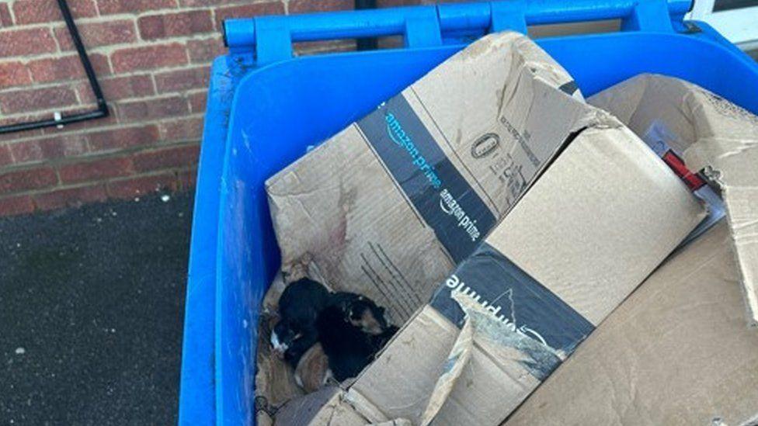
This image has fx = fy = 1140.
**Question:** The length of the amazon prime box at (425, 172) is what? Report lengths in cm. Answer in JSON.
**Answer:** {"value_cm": 62.8}

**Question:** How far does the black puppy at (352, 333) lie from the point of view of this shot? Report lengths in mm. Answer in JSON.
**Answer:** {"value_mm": 2035}

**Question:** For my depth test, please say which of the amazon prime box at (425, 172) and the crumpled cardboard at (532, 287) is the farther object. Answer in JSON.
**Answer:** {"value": "amazon prime box"}

